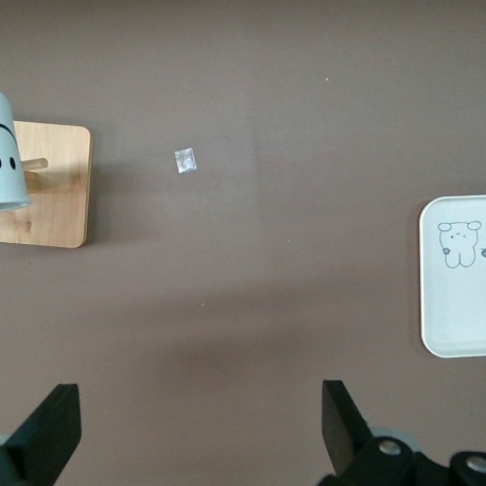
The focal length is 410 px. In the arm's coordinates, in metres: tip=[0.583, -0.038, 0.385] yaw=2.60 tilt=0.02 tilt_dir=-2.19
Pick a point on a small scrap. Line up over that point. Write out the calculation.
Small scrap: pixel (188, 159)
Spot straight below the gripper: (221, 262)
Gap right in the picture ≈ -0.042 m
Gap up in the picture ≈ 0.138 m
Picture right, in the arm's axes = (cos(yaw), sin(yaw)) = (cos(2.60), sin(2.60)) = (-0.857, 0.516)
Picture up, in the arm's axes = (-sin(yaw), cos(yaw)) = (-0.516, -0.857)
Move = gap right × picture right + gap up × picture up = -0.042 × (-0.857, 0.516) + 0.138 × (-0.516, -0.857) = (-0.035, -0.140) m
Target = tip + move = (0.583, -0.038) + (-0.035, -0.140) = (0.548, -0.178) m
Length of the move = √((-0.035)² + (-0.140)²) = 0.144 m
Lined up already (within 0.02 m)? 0.144 ≥ 0.02, so no
